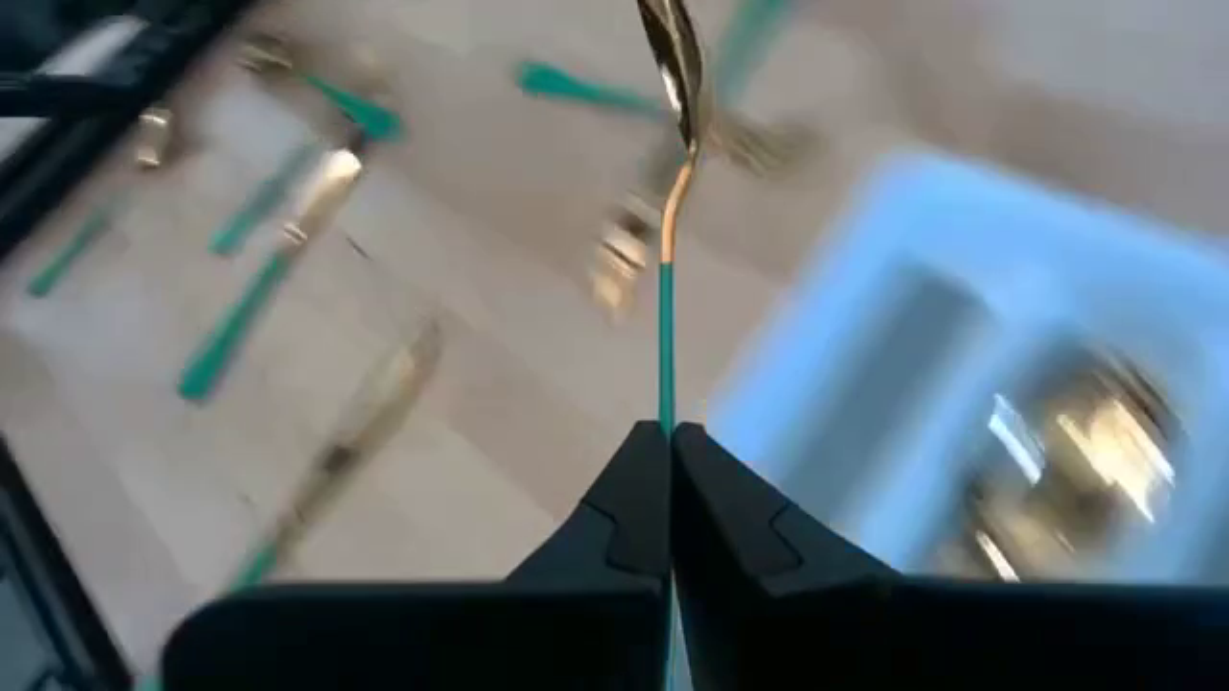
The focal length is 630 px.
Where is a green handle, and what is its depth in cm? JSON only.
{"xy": [206, 365], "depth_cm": 37.2}
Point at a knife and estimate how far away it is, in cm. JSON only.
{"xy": [338, 169], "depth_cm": 40.4}
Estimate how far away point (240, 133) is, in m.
0.455
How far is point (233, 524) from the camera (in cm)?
32.1
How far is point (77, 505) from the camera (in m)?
0.361
